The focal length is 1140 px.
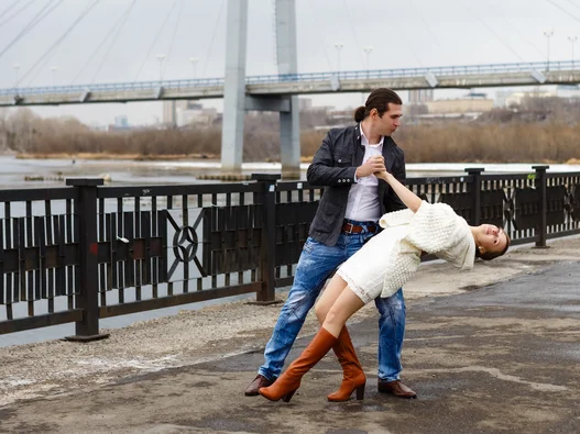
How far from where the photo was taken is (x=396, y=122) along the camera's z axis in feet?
20.8

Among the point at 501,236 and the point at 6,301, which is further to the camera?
the point at 6,301

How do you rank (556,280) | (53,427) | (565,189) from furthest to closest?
(565,189), (556,280), (53,427)

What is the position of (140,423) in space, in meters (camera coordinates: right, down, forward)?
(-0.76, 1.05, 5.80)

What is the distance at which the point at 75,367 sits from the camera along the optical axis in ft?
25.0

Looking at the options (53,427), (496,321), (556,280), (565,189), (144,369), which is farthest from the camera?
(565,189)

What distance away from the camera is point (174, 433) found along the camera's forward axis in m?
5.56

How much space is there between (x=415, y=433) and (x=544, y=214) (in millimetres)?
11741

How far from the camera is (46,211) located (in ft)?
27.3

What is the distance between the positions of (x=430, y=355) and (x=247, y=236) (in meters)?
3.06

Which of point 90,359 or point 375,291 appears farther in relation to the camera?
point 90,359

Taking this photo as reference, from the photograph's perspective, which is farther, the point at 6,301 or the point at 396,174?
the point at 6,301

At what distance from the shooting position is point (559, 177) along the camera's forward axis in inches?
701

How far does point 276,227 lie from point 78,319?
2842 millimetres

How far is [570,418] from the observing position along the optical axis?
5.96 m

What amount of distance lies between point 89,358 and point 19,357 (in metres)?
0.52

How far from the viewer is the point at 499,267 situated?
46.3 feet

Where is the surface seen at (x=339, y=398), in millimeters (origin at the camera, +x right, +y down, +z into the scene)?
(270, 992, 6241)

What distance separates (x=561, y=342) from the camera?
8.36m

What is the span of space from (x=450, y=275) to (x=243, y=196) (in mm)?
3645

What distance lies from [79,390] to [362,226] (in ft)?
6.29

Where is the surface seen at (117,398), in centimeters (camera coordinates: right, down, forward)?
(-97, 102, 642)

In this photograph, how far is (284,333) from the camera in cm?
652
